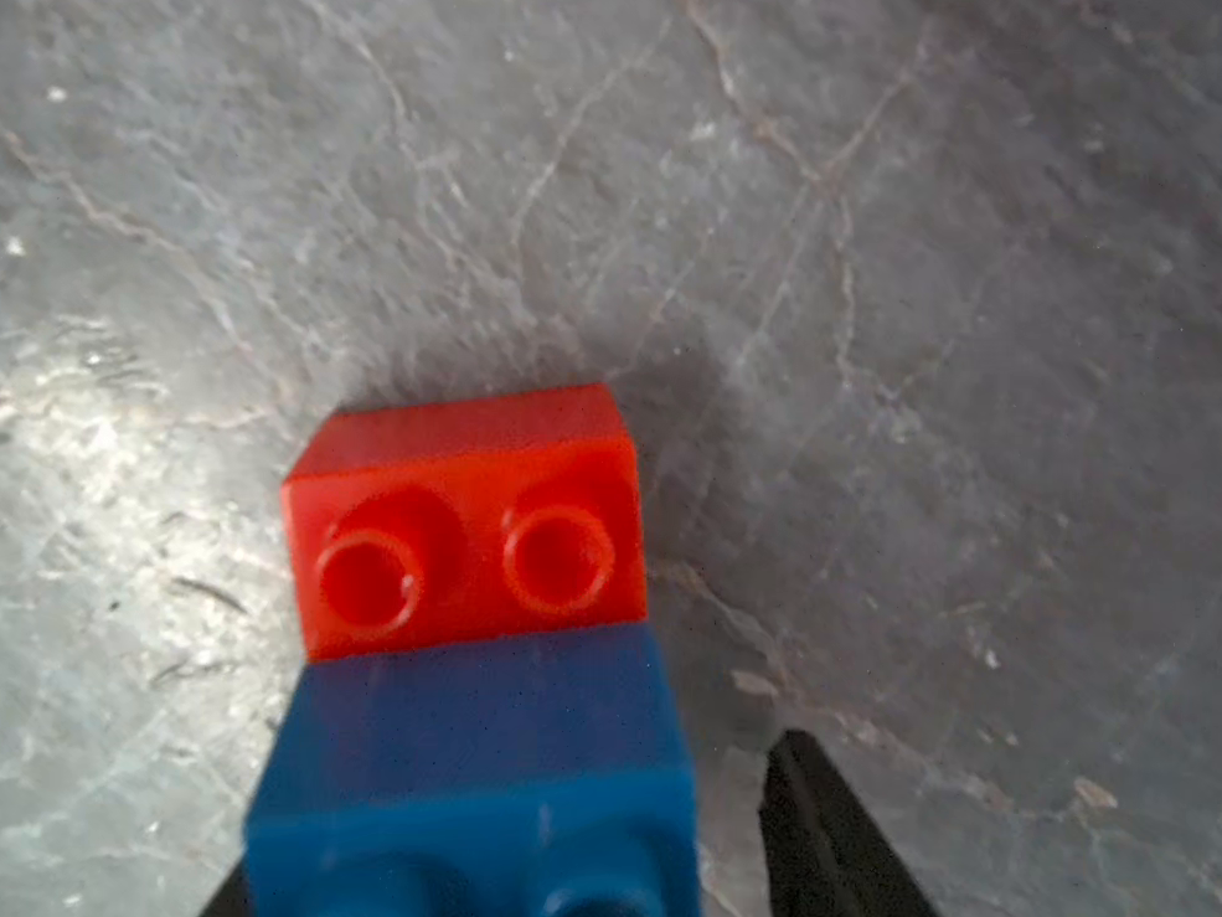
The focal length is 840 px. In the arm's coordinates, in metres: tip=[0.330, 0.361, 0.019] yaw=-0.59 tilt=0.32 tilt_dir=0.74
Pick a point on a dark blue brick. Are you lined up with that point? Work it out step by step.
Dark blue brick: at (481, 779)
Going straight down, the gripper lands at: (559, 780)
Gap right in the picture ≈ -0.008 m
Gap up in the picture ≈ 0.027 m
Picture right, in the arm's axes = (cos(yaw), sin(yaw)) = (cos(-0.59), sin(-0.59)) = (0.831, -0.556)
Picture up, in the arm's axes = (-sin(yaw), cos(yaw)) = (0.556, 0.831)
Move = gap right × picture right + gap up × picture up = -0.008 × (0.831, -0.556) + 0.027 × (0.556, 0.831) = (0.008, 0.027) m
Goal = tip + move = (0.330, 0.361) + (0.008, 0.027) = (0.338, 0.388) m
Distance to move = √(0.008² + 0.027²) = 0.028 m
Lined up (within 0.02 m)? 0.028 ≥ 0.02, so no
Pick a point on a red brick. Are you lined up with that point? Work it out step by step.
Red brick: at (463, 521)
Going straight down, the gripper lands at: (559, 780)
Gap right in the picture ≈ -0.010 m
Gap up in the picture ≈ 0.039 m
Picture right, in the arm's axes = (cos(yaw), sin(yaw)) = (cos(-0.59), sin(-0.59)) = (0.831, -0.556)
Picture up, in the arm's axes = (-sin(yaw), cos(yaw)) = (0.556, 0.831)
Move = gap right × picture right + gap up × picture up = -0.010 × (0.831, -0.556) + 0.039 × (0.556, 0.831) = (0.013, 0.038) m
Goal = tip + move = (0.330, 0.361) + (0.013, 0.038) = (0.343, 0.399) m
Distance to move = √(0.013² + 0.038²) = 0.040 m
Lined up (within 0.02 m)? 0.040 ≥ 0.02, so no
